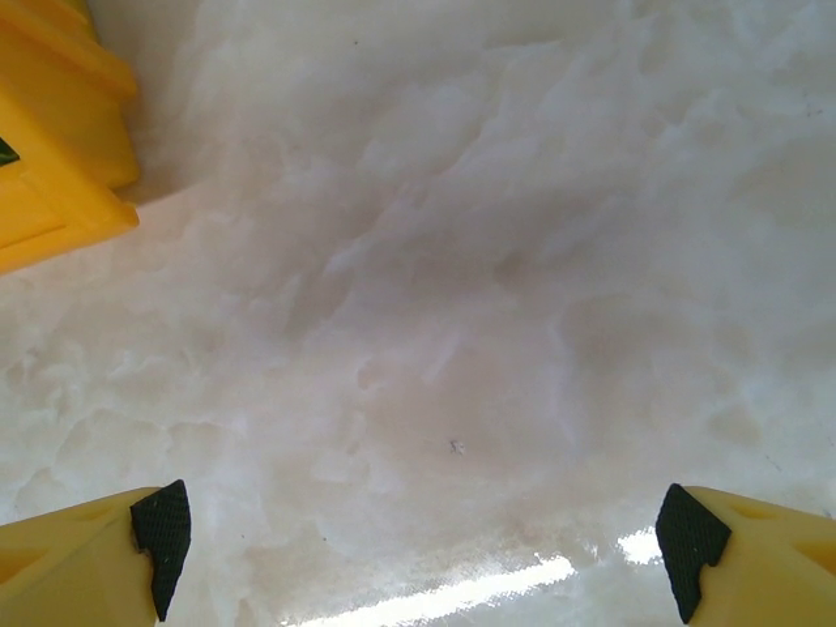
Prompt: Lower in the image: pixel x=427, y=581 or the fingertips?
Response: pixel x=427, y=581

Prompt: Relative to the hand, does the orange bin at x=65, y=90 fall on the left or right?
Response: left

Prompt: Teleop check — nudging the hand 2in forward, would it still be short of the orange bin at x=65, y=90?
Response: yes

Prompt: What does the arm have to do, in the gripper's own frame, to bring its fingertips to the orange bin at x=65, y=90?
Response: left by 4.1in, up by 2.7in, forward by 3.7in

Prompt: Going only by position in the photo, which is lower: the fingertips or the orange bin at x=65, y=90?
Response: the fingertips

